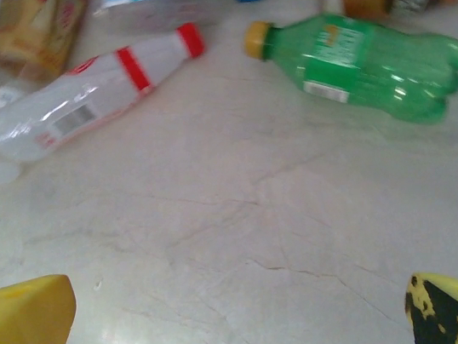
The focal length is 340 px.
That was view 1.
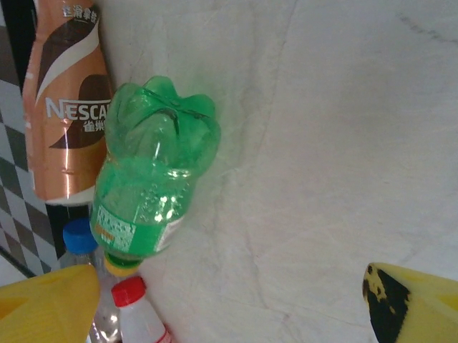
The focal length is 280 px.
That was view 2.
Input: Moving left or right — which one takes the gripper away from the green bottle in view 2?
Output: Right.
